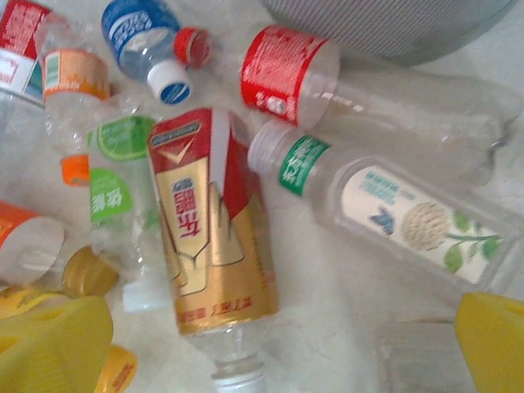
1. If some code reports x(the gold bottle at (213, 233)) < x(the green-capped bottle at (397, 206)) for this photo, which way across the image, left or right, does its x-axis run?
Right
2. Were the wrist camera rolled upside down about its lens axis, would the gold bottle at (213, 233) show up to the right or left of the green-capped bottle at (397, 206)?
Right
